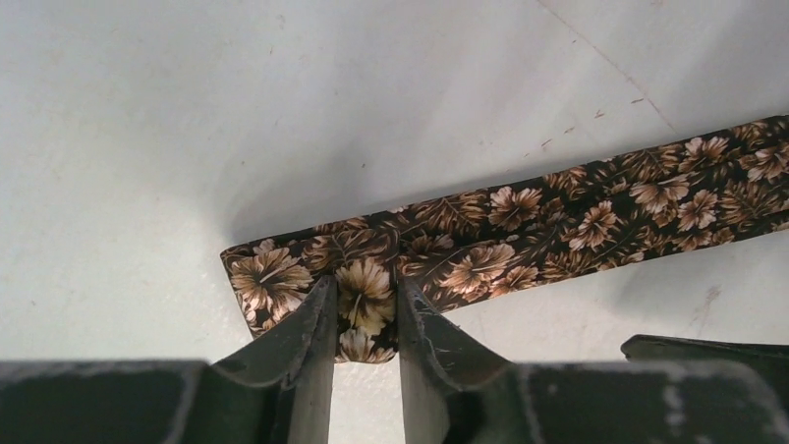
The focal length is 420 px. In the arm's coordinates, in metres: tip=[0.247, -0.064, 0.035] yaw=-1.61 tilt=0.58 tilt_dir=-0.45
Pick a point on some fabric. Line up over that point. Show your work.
Fabric: at (686, 195)
Where the gripper would land: (368, 286)
Offset right in the image ≈ 0.158 m
Offset up in the image ≈ 0.018 m
Image right, in the arm's axes = (cos(yaw), sin(yaw)) = (cos(-1.61), sin(-1.61)) = (-0.039, -0.999)
Image up, in the arm's axes = (-sin(yaw), cos(yaw)) = (0.999, -0.039)
Move = offset right × image right + offset up × image up = 0.158 × (-0.039, -0.999) + 0.018 × (0.999, -0.039) = (0.012, -0.159) m
New position = tip + move = (0.247, -0.064) + (0.012, -0.159) = (0.259, -0.223) m
Distance to move = √(0.012² + (-0.159)²) = 0.159 m
Lined up already (within 0.02 m)? 0.159 ≥ 0.02, so no
